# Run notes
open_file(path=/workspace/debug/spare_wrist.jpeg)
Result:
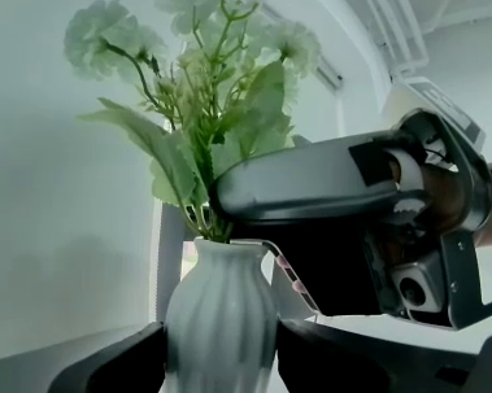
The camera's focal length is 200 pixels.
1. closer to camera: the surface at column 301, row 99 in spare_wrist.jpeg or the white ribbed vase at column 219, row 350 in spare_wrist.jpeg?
the white ribbed vase at column 219, row 350 in spare_wrist.jpeg
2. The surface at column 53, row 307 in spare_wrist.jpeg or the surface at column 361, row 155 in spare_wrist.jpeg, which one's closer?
the surface at column 361, row 155 in spare_wrist.jpeg
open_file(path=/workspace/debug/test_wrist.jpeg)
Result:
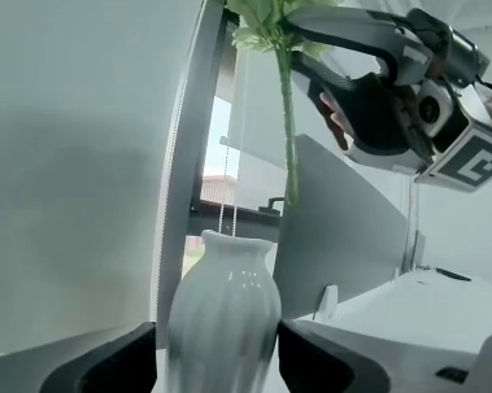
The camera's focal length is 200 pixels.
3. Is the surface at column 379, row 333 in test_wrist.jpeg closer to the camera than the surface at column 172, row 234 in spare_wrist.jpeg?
yes
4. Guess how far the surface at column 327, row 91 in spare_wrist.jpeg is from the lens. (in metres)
0.928 m
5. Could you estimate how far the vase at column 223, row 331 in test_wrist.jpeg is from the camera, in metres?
0.079 m
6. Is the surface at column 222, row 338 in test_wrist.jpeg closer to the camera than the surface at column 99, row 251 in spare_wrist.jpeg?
yes
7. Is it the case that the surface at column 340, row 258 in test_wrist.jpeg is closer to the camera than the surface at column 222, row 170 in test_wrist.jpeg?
yes
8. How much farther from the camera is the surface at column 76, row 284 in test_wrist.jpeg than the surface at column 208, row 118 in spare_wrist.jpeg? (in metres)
0.122 m
